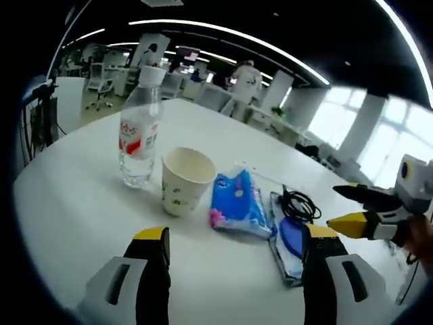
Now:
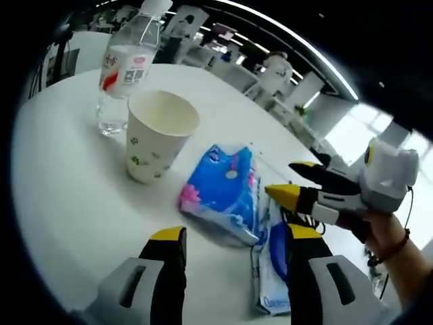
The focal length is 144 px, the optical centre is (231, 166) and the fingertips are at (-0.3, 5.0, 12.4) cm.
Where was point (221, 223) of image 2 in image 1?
[243, 228]
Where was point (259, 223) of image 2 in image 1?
[268, 221]
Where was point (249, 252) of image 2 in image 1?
[268, 243]
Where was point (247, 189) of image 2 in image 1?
[253, 200]
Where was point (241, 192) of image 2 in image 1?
[250, 203]
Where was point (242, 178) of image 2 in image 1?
[248, 193]
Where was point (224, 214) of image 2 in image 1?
[244, 221]
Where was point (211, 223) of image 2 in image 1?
[237, 229]
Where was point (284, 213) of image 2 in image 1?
[285, 210]
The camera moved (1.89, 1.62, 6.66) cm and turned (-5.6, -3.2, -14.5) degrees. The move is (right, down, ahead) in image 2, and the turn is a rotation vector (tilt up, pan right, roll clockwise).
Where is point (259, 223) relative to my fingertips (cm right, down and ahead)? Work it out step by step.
Same point in image 1: (268, 221)
Lens distortion: small
Corrected for the turn = (268, 221) rotated by (5.6, 3.2, 14.5) degrees = (262, 214)
Shift in y = 214 - 223 = -9 px, too small to triangulate
Estimated depth: about 18.1 cm
Right of the camera: about 3.7 cm
Down from the camera: about 7.6 cm
Offset = (right, down, depth) - fingertips = (3.7, 7.6, 18.1) - (-0.3, 5.0, 12.4) = (4.0, 2.6, 5.7) cm
Between the fingers? no
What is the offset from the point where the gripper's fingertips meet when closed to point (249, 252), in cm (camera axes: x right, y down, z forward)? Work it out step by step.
Same point in image 1: (268, 243)
Lens distortion: too large to triangulate
Estimated depth: about 15.1 cm
Right of the camera: about 2.2 cm
Down from the camera: about 10.3 cm
Offset = (right, down, depth) - fingertips = (2.2, 10.3, 15.1) - (-0.3, 5.0, 12.4) = (2.5, 5.3, 2.7) cm
Between the fingers? no
